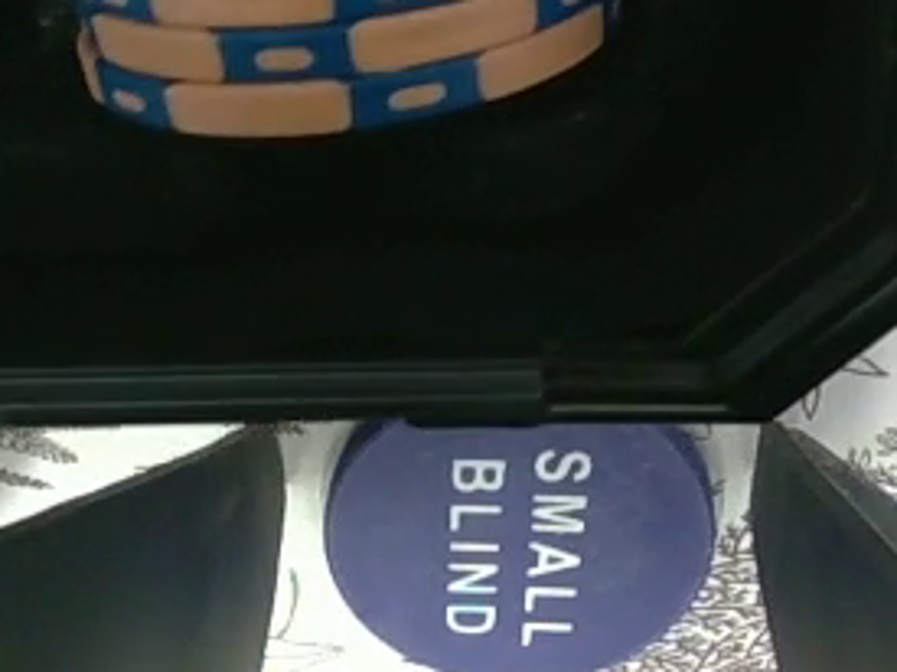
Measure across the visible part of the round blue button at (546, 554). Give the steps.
Real size ≈ 4.7 cm
Edges: (331, 554), (709, 554)
Apparent size = 709 - 331 = 378 px
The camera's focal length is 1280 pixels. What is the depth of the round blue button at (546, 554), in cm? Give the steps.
Distance from the camera = focal length * real size / apparent size = 1280 * 4.7 / 378 = 15.9 cm
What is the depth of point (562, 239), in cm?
9.0
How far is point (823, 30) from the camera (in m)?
0.080
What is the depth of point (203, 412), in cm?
8.9
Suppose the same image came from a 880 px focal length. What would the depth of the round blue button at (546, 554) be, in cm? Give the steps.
Distance from the camera = focal length * real size / apparent size = 880 * 4.7 / 378 = 10.9 cm
